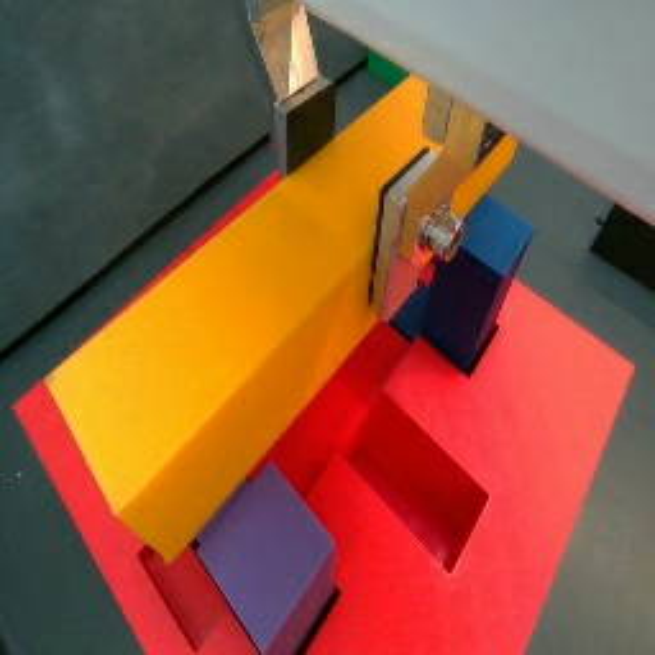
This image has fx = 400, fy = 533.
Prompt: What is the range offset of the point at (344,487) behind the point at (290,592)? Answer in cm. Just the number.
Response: 6.7

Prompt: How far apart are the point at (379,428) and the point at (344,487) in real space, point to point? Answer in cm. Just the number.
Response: 4.6

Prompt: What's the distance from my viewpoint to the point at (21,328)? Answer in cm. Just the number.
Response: 28.1

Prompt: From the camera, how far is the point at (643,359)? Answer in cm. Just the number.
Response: 27.3

